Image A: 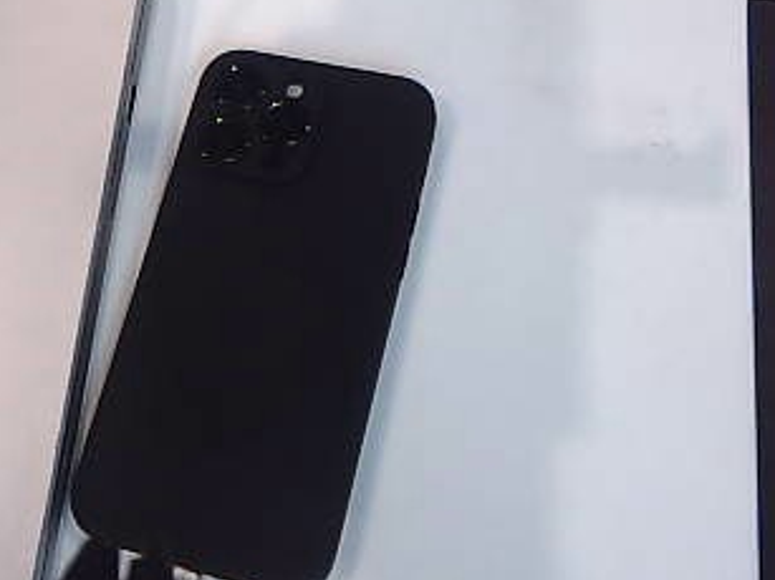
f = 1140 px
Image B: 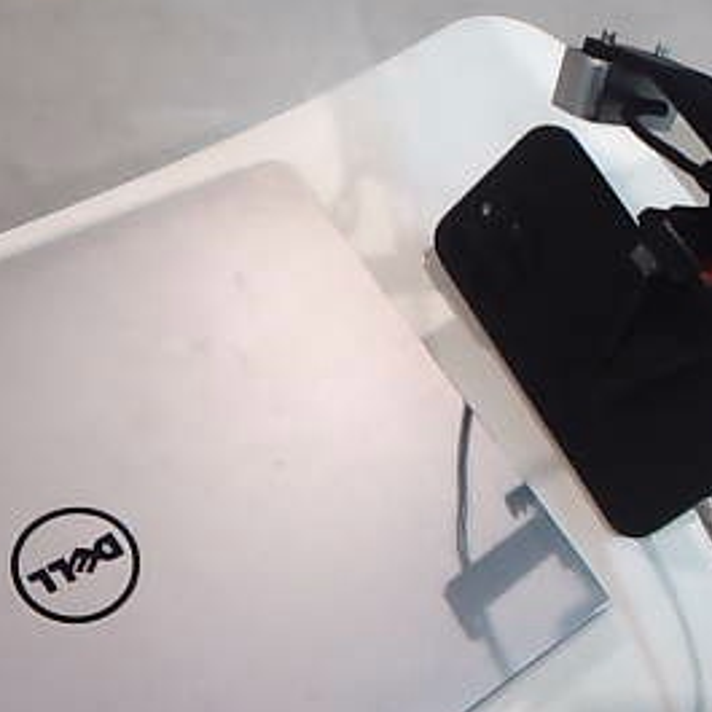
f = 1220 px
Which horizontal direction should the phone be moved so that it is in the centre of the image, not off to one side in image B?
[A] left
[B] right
A
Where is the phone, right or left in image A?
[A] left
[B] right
A
